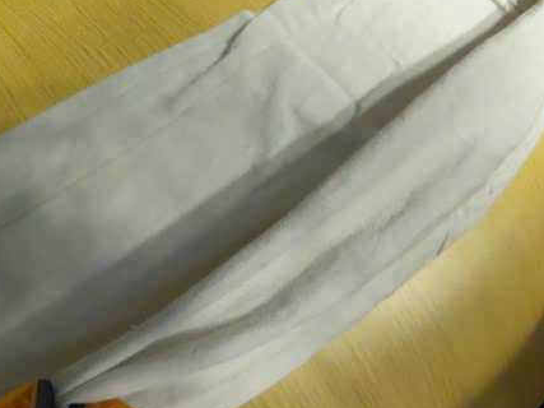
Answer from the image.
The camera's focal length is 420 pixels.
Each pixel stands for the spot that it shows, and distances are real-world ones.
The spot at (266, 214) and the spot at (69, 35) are 20.0 cm apart.
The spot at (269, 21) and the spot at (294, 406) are 27.6 cm apart.
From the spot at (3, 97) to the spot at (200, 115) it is 13.7 cm.
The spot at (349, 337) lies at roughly 22.6 cm from the camera.
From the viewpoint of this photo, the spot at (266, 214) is 21.7 cm away.
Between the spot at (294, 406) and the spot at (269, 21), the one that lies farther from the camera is the spot at (269, 21).
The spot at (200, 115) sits 23.9 cm from the camera.
